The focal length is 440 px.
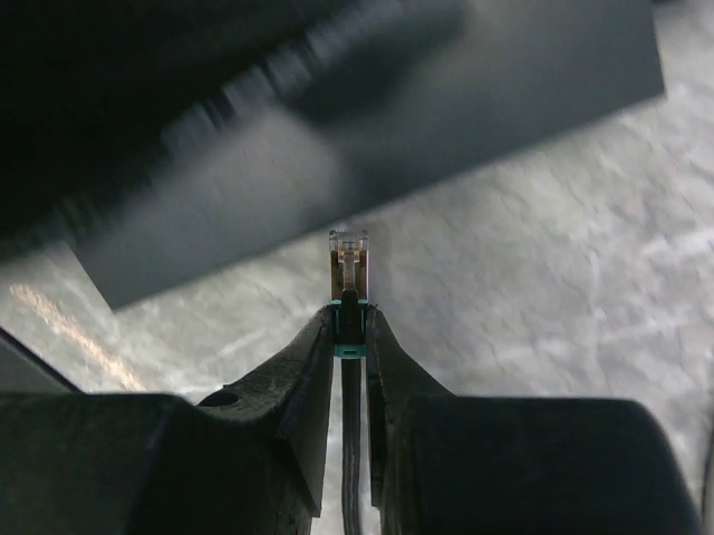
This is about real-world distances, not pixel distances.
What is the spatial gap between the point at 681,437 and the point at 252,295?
16.9cm

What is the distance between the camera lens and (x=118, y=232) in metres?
0.12

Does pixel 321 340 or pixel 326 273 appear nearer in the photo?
pixel 321 340

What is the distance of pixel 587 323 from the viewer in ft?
0.49

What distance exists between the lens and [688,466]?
0.559ft

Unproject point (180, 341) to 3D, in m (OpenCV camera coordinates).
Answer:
(-0.069, 0.029, 0.163)

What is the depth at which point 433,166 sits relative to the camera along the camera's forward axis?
4.31 inches

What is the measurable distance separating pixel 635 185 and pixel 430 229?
63 millimetres

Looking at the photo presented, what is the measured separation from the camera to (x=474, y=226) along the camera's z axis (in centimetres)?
14.0

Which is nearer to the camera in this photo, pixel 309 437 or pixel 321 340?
pixel 309 437

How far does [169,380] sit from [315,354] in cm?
9.7

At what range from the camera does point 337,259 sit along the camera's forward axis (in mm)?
132

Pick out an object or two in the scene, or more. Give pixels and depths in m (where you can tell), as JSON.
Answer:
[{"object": "clear-tipped plastic cable plug", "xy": [348, 259]}, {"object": "dark flat box", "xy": [469, 112], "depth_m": 0.104}]

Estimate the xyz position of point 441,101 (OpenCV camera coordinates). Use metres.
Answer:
(0.018, -0.039, 0.104)

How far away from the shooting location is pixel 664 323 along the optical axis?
148 millimetres

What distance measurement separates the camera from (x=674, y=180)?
131 mm

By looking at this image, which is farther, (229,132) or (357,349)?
(357,349)

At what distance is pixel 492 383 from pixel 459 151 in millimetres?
93
